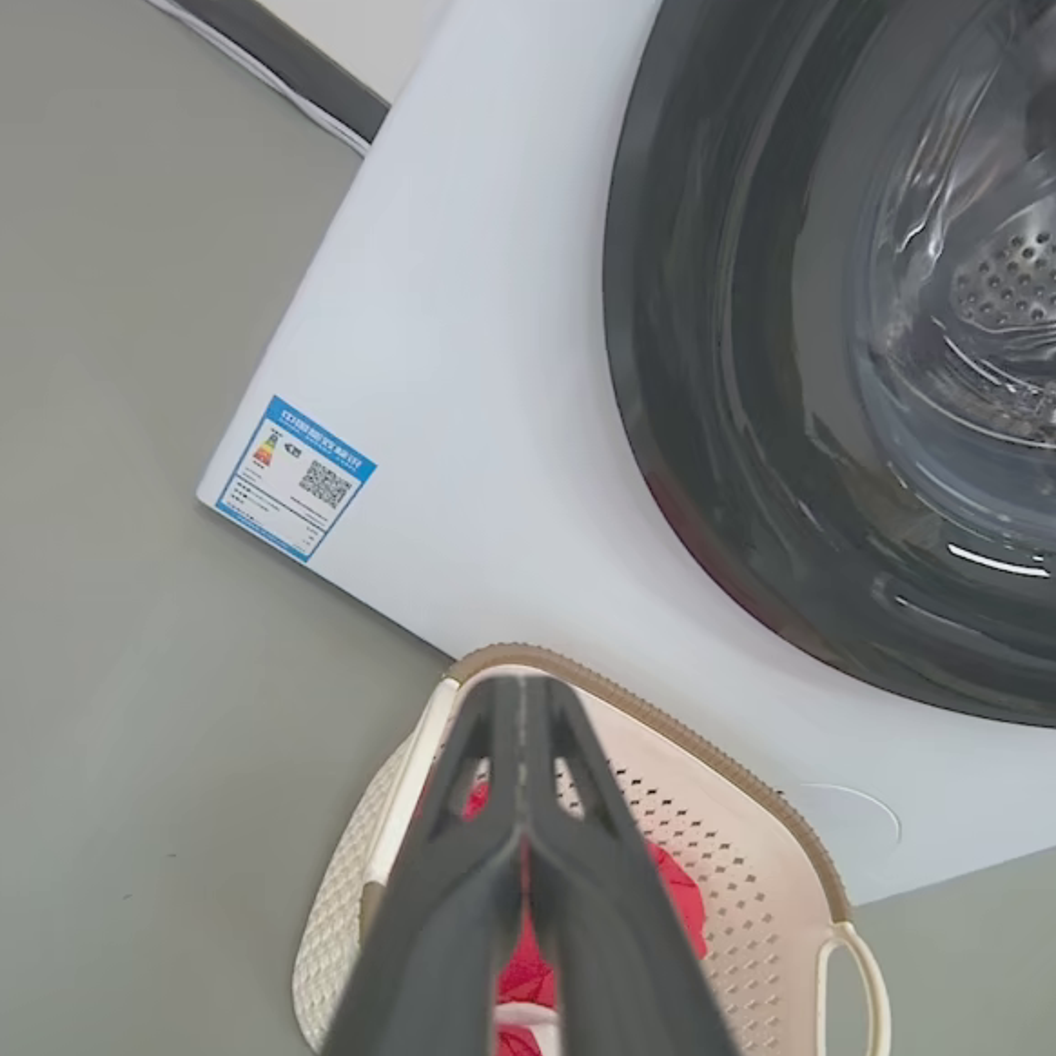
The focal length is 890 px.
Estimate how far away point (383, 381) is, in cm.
46.8
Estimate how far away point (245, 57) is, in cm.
88.0
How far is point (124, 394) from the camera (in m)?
0.596
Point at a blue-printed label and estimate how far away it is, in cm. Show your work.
Position in the image: (300, 476)
Edge pixels: (245, 451), (340, 515)
Apparent size = √((340 − 245)² + (515 − 451)²) = 115 px
Real size ≈ 6.7 cm
Depth = focal length × real size ÷ apparent size = 890 × 6.7 ÷ 115 = 51.9 cm
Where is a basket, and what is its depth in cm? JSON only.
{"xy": [712, 811], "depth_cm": 52.8}
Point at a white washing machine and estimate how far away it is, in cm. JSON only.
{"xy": [986, 345], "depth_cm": 41.4}
